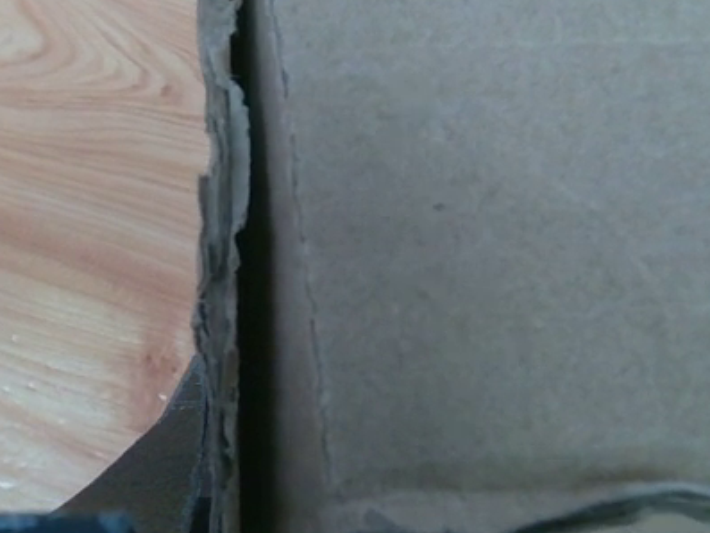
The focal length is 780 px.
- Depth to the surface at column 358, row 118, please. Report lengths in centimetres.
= 10.8
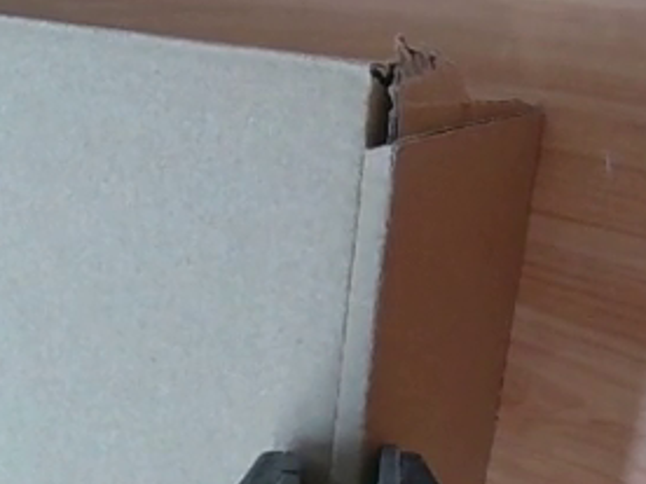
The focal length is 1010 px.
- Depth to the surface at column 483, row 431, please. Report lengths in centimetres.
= 18.4
